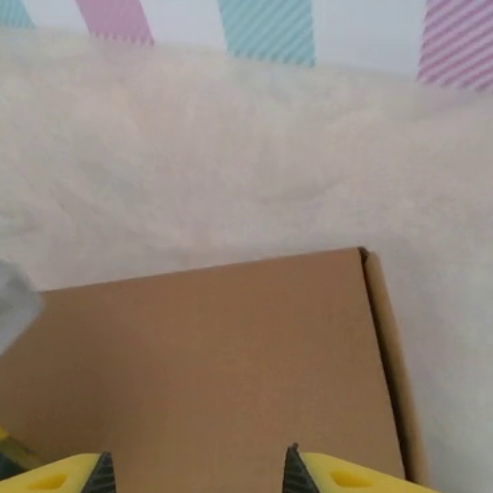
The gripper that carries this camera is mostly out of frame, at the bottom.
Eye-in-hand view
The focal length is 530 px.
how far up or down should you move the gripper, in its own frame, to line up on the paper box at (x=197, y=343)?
down 8.4 centimeters
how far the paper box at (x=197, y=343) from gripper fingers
~19.6 centimeters
